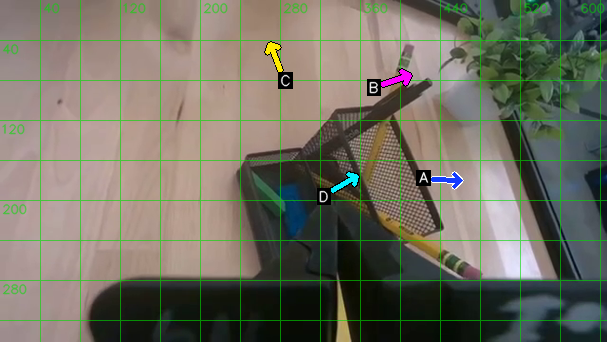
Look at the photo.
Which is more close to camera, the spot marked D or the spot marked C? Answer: The spot marked D
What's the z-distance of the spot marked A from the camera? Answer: 0.397 m
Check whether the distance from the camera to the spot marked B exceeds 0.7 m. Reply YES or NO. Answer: NO
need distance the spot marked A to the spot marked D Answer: 0.253 m
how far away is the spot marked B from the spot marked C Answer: 0.210 m
